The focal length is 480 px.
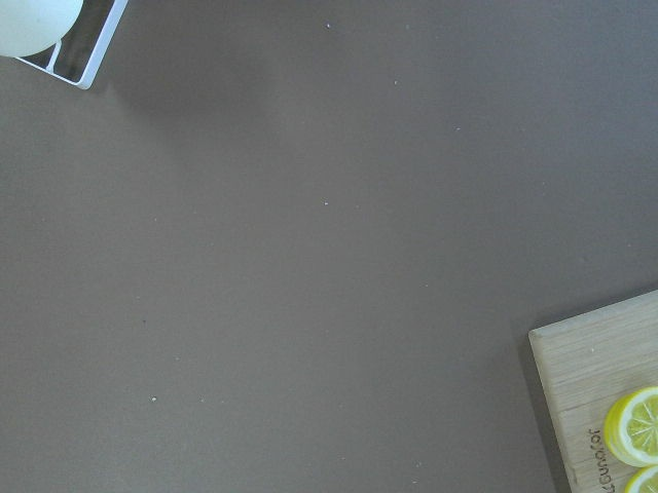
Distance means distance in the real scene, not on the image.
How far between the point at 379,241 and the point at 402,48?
14.7 cm

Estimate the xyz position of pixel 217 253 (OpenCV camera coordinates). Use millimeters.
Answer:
(-86, 3, 369)

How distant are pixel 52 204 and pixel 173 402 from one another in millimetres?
178

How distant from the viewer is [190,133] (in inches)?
14.24

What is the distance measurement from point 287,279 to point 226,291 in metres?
0.048

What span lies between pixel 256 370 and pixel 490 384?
0.188 meters

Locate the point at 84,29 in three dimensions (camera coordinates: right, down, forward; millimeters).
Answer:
(-179, -161, 348)

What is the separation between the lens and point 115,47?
355 millimetres

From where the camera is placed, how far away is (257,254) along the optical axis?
37.0 cm

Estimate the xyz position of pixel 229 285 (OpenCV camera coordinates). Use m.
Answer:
(-0.077, 0.028, 0.372)

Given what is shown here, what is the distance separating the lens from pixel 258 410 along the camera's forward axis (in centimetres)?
38.0

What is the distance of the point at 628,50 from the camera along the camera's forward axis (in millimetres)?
367

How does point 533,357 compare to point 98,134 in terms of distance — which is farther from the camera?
point 533,357

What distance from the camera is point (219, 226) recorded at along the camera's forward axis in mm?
368

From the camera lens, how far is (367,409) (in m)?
0.383

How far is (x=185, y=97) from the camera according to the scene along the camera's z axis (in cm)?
35.9

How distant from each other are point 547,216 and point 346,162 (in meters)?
0.163

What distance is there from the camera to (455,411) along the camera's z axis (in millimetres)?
386

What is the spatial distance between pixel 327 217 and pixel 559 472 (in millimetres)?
285
